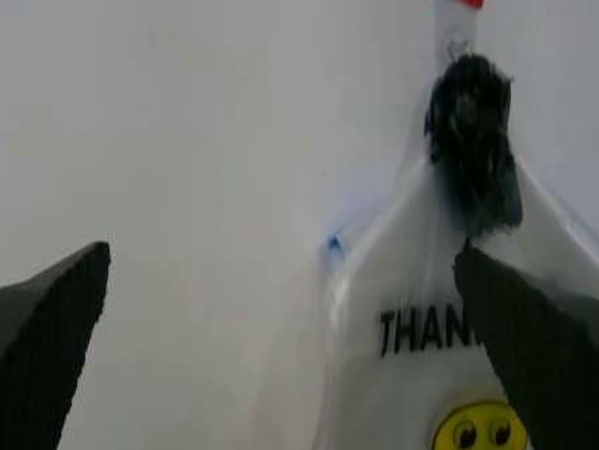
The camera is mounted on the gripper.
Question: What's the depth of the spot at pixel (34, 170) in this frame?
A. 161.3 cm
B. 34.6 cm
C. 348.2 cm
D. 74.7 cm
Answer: B.

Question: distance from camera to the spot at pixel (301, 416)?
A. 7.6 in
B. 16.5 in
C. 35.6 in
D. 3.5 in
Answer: B.

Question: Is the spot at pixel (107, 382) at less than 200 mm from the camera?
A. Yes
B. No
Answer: B.

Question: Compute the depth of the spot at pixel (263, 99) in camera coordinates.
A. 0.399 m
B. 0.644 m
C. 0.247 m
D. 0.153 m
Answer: A.

